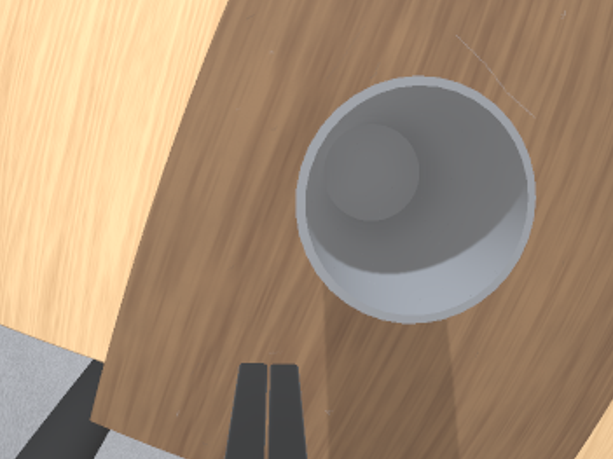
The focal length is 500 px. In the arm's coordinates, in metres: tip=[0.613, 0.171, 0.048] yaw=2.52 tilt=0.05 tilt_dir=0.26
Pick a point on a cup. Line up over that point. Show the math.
Cup: pixel (414, 199)
Going straight down, the gripper lands at: (277, 281)
Error right in the image ≈ 0.070 m
Error up in the image ≈ 0.050 m
Image right, in the arm's axes = (cos(yaw), sin(yaw)) = (cos(2.52), sin(2.52)) = (-0.813, 0.582)
Image up, in the arm's axes = (-sin(yaw), cos(yaw)) = (-0.582, -0.813)
Move = error right × image right + error up × image up = 0.070 × (-0.813, 0.582) + 0.050 × (-0.582, -0.813) = (-0.086, 0.000) m
Goal = tip + move = (0.613, 0.171) + (-0.086, 0.000) = (0.527, 0.171) m
Length of the move = √((-0.086)² + 0.000²) = 0.086 m
Lined up before moving (within 0.02 m)? 0.086 ≥ 0.02, so no
